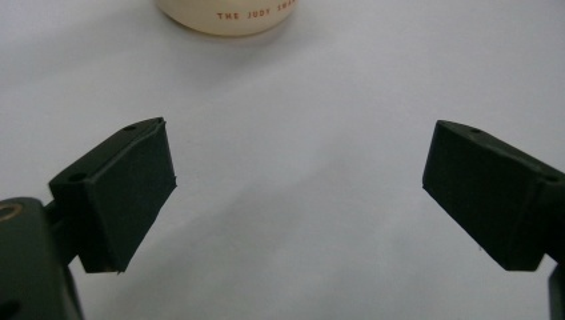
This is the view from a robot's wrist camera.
Query: closest to cam between the spot at (465, 236) and the spot at (409, 64)?
Result: the spot at (465, 236)
Query: Distance of the spot at (441, 83) relative to the spot at (420, 248)? Round it.
Result: 12 centimetres
Query: the camera and the spot at (420, 248) less than 34 centimetres apart?
Result: yes
Query: Seen from the camera, which is farther off, the spot at (441, 83) or the spot at (417, 239)?
Result: the spot at (441, 83)
Query: Please report the distance between the lens and the spot at (237, 135). Round it.
Result: 15 centimetres
Query: Need depth of the spot at (212, 184) from the camera. Round it.
Result: 14 centimetres
Query: Between the spot at (417, 239) and the spot at (212, 184), what's the distance? Round it.
Result: 10 centimetres
